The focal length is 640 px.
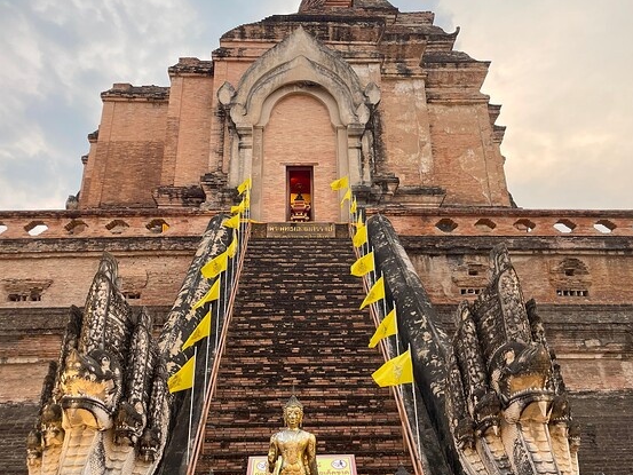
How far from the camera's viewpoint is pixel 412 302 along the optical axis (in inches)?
419

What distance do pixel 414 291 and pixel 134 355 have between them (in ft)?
18.3

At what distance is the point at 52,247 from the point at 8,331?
318 cm

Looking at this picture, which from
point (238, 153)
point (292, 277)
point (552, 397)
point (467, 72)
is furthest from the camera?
point (467, 72)

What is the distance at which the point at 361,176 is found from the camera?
18744 millimetres

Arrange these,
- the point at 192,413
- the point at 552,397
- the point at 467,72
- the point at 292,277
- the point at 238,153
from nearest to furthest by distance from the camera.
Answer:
the point at 552,397 → the point at 192,413 → the point at 292,277 → the point at 238,153 → the point at 467,72

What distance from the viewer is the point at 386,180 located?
1897cm

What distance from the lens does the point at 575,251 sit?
14655mm

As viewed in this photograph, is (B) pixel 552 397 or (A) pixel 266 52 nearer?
(B) pixel 552 397

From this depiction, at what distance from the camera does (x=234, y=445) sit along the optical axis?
8455 mm

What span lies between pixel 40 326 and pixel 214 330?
11.5 feet

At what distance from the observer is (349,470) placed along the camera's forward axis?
7.79 m

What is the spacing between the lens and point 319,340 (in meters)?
11.1

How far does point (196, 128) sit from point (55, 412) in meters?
16.7

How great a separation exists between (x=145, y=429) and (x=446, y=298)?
29.8 feet

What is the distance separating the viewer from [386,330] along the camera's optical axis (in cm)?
924

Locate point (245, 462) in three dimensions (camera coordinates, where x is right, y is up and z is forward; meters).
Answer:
(-0.91, -2.88, 8.18)

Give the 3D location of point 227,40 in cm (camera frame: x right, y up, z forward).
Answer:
(-310, 684, 2242)

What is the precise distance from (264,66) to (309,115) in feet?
6.62

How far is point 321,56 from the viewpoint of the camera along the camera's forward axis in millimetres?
19992

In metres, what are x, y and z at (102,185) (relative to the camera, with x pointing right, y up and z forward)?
(-7.62, 1.83, 22.84)

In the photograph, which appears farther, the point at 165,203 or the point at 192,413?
the point at 165,203

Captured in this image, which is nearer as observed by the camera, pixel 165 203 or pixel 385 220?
pixel 385 220
